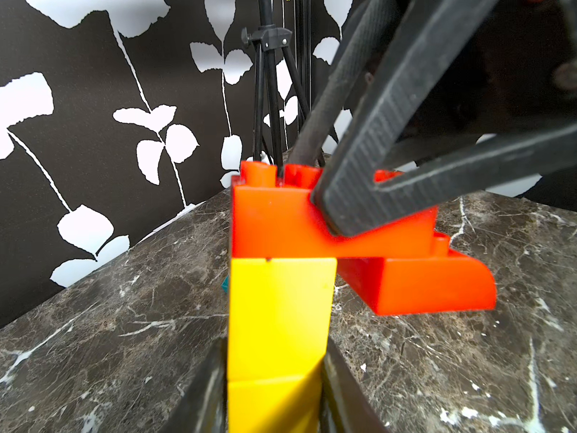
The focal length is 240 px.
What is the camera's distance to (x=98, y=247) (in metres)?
0.45

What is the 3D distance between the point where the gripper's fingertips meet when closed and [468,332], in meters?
0.34

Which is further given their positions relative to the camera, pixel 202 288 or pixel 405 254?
pixel 202 288

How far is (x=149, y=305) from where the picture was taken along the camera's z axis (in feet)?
1.21

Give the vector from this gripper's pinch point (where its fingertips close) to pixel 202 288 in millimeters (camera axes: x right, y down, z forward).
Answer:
(-134, 62, 294)

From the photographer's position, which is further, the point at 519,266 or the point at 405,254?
the point at 519,266

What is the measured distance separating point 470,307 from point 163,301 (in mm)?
397

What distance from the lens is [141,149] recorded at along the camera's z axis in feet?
1.51

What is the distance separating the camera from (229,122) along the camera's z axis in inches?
23.78

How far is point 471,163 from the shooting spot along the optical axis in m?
0.06

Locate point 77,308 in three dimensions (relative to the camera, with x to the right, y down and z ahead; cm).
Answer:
(-34.2, 13.9, 36.6)

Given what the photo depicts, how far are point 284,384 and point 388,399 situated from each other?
25.9 centimetres

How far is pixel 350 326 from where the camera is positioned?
0.34 m

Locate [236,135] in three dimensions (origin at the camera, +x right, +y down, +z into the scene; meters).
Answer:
(-0.143, -0.202, 0.633)

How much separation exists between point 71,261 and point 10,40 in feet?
1.08

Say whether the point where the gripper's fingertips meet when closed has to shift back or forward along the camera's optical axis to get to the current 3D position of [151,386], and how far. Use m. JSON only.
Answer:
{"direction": "forward", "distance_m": 0.185}

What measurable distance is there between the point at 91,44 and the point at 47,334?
16.58 inches

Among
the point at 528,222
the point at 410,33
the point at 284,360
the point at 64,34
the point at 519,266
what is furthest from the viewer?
the point at 528,222

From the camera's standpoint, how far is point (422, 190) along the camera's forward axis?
65 millimetres

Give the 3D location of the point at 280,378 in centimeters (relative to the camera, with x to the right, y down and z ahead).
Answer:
(-0.3, 4.7, 7.7)

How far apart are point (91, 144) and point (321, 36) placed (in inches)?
24.66

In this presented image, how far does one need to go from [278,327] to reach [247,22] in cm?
66.8

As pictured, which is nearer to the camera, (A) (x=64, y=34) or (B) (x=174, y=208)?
(A) (x=64, y=34)

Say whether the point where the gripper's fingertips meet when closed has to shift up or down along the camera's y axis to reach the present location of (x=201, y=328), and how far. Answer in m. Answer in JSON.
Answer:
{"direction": "down", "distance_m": 0.100}

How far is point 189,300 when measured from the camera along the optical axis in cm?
37.3

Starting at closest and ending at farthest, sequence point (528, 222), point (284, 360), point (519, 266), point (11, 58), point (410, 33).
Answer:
point (410, 33) → point (284, 360) → point (11, 58) → point (519, 266) → point (528, 222)

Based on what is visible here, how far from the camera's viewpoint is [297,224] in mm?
68
